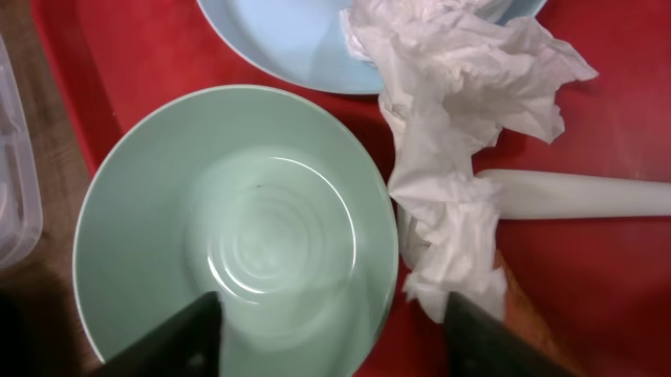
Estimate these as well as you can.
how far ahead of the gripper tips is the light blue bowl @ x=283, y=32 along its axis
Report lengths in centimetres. Approximately 12.4 centimetres
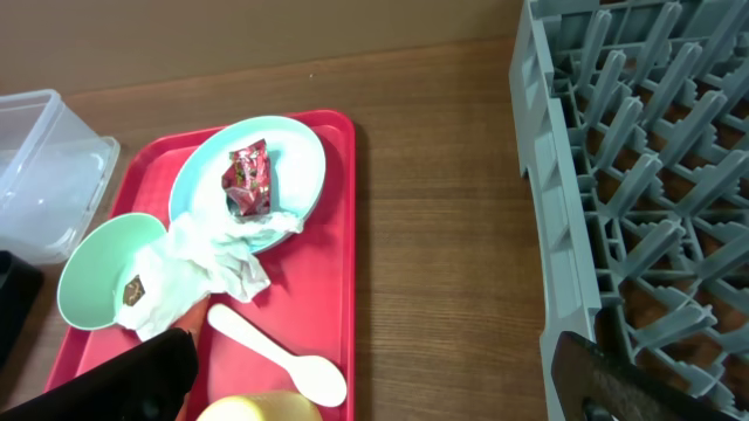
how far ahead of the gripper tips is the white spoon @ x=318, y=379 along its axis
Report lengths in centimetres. Approximately 14.9 centimetres
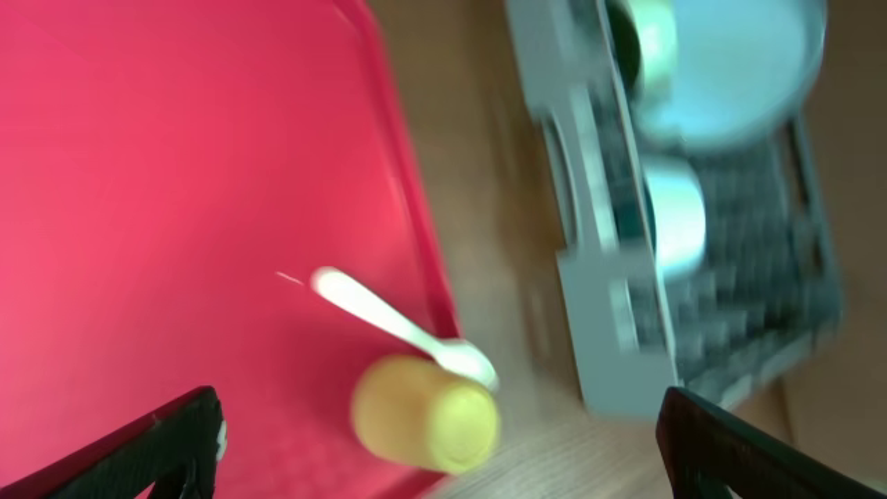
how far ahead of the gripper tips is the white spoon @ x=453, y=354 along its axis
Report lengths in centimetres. Approximately 21.3 centimetres
